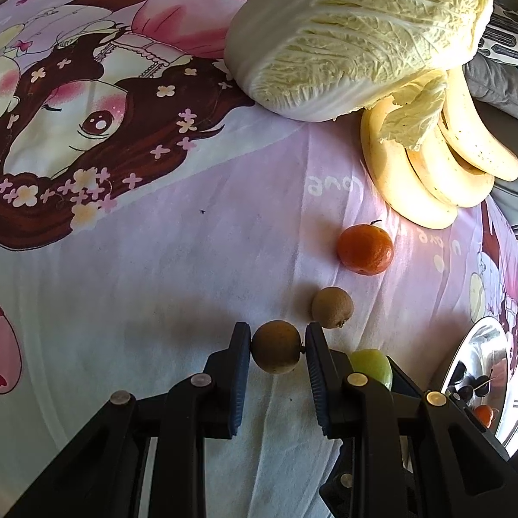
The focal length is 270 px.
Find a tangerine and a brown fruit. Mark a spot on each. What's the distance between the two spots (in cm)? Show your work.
Tangerine: at (363, 247), depth ≈ 15.5 cm
Brown fruit: at (275, 346), depth ≈ 11.6 cm
Gap in the image plane ≈ 7.2 cm
Depth gap = 15.5 - 11.6 = 3.9 cm
Total distance = √(gap in the image plane² + depth gap²) = √(7.2² + 3.9²) = 8.2 cm
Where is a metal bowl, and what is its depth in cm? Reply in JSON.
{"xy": [483, 348], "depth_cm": 24.5}
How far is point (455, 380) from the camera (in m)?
0.19
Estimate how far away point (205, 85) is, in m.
0.15
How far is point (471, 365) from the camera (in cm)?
23.9
